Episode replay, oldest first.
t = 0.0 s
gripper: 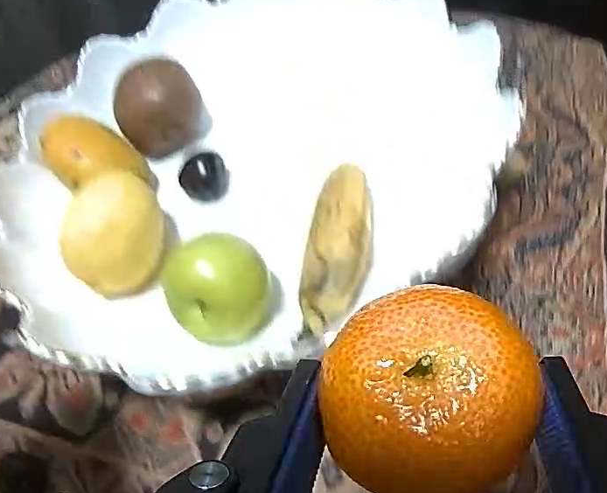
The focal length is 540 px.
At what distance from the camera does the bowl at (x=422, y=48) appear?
Roughly 0.287 meters

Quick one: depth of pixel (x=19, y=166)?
Roughly 0.285 meters

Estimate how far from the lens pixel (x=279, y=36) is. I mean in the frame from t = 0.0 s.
Roughly 0.341 meters

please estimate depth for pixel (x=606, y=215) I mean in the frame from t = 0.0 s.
Roughly 0.248 meters

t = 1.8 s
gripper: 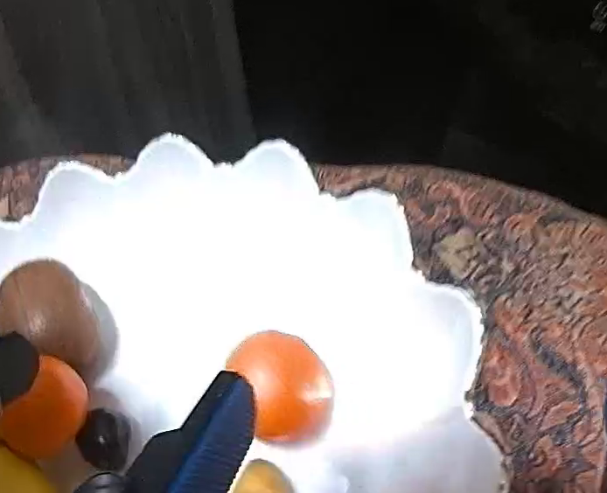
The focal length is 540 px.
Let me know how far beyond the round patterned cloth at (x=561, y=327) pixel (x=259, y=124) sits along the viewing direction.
Roughly 0.375 meters

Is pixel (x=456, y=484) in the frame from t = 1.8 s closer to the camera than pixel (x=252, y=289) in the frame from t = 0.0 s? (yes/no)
Yes

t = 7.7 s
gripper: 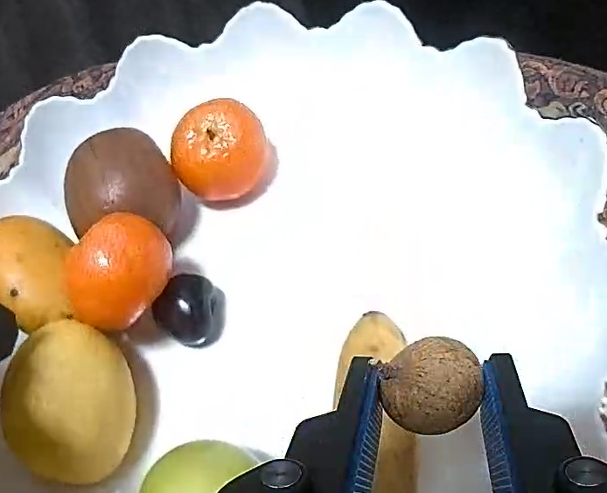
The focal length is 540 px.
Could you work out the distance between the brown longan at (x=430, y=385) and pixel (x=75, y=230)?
Roughly 0.189 meters

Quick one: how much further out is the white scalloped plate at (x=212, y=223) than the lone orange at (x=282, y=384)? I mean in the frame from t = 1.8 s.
Roughly 0.059 meters

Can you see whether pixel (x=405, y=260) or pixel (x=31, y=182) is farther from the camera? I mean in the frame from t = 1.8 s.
Pixel (x=31, y=182)

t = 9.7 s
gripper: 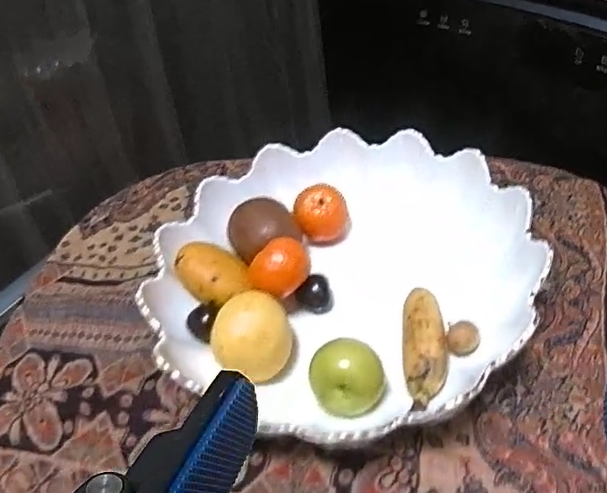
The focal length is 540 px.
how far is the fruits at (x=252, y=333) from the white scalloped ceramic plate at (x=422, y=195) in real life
Roughly 0.189 meters

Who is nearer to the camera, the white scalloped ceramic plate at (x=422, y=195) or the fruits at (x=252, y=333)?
The fruits

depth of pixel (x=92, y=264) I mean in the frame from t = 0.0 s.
Roughly 0.247 meters

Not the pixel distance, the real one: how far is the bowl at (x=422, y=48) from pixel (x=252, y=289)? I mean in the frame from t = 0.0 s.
Roughly 0.169 meters

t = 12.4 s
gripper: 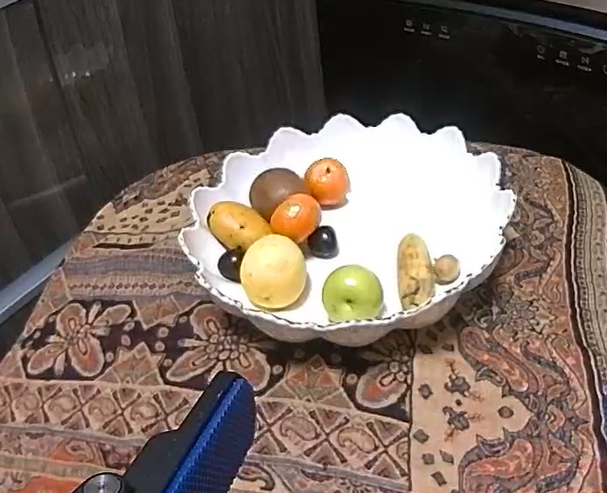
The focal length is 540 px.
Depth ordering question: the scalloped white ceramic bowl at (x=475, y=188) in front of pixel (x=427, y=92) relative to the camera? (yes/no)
Yes

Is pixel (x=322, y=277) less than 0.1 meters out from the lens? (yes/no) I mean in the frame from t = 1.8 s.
No

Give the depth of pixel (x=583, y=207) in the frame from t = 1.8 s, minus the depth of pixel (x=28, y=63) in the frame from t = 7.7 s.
-0.079 meters

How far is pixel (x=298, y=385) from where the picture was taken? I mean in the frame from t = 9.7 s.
Roughly 0.361 meters

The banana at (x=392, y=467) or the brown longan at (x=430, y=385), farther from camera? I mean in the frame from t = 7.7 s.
The banana

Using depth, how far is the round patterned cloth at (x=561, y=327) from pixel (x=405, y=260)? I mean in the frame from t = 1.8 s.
Roughly 0.099 meters

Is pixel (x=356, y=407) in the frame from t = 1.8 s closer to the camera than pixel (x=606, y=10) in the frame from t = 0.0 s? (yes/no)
Yes

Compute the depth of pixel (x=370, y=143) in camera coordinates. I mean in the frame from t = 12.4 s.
Roughly 0.551 meters

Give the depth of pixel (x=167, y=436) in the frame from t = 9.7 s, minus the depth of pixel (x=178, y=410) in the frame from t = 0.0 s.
-0.143 meters

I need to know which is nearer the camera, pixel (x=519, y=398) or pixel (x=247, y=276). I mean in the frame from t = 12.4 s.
Pixel (x=519, y=398)

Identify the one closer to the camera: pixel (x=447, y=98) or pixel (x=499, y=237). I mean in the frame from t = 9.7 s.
Pixel (x=499, y=237)

